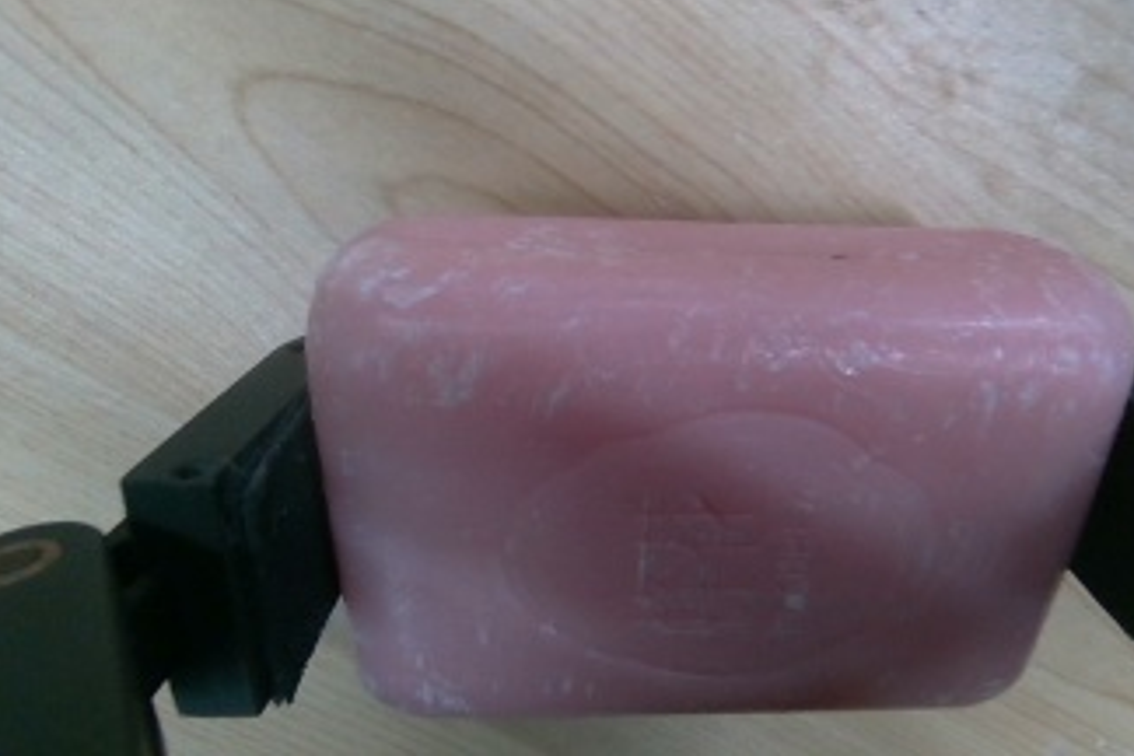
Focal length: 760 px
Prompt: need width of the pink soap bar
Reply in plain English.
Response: The pink soap bar: about 4.9 cm.

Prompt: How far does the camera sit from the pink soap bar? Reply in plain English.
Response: 6.5 cm or so.

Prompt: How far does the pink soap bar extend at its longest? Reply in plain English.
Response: It's 7.1 cm long.

